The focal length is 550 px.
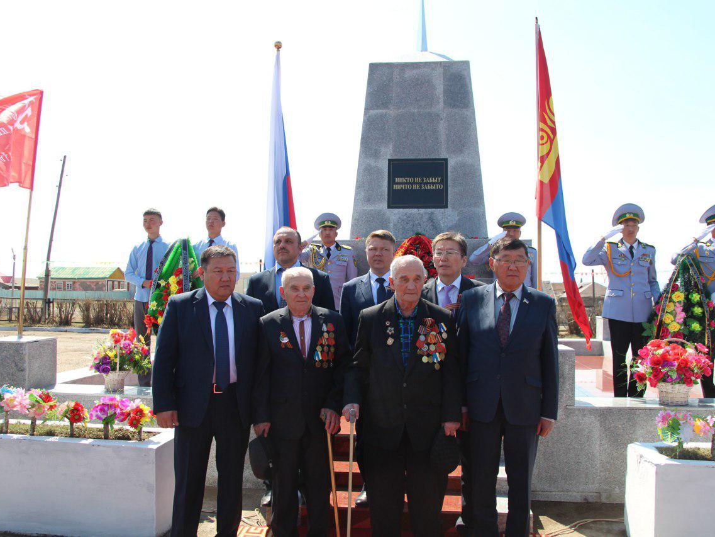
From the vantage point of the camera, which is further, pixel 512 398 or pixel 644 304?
pixel 644 304

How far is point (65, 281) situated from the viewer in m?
53.5

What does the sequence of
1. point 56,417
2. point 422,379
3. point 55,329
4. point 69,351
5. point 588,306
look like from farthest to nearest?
point 588,306 > point 55,329 > point 69,351 > point 56,417 > point 422,379

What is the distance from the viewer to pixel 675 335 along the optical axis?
4.53m

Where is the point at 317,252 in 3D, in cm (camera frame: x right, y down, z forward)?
(-43, -17, 581)

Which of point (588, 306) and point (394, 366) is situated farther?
point (588, 306)

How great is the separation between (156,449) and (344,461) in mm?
1288

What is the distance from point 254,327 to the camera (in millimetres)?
3051

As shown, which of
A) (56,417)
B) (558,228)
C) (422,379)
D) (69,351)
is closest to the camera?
(422,379)

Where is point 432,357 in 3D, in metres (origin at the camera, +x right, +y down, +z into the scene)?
(0.38, 0.45, 2.78)

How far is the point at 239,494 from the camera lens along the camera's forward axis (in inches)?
117

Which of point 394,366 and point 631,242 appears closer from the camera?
point 394,366

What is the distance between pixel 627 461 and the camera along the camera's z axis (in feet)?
11.4

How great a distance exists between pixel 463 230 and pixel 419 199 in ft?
2.15

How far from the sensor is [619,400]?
13.7 feet

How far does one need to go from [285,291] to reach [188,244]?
8.09 feet

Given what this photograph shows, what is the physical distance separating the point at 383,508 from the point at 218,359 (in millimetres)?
1156

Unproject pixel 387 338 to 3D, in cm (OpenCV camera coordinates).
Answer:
(15, 36, 280)

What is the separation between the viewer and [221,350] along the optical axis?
9.71 feet

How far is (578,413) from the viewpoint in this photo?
3.93 m

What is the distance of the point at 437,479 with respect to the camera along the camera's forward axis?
110 inches

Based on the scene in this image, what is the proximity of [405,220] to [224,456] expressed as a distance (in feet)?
14.0

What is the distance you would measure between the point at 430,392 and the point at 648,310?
122 inches
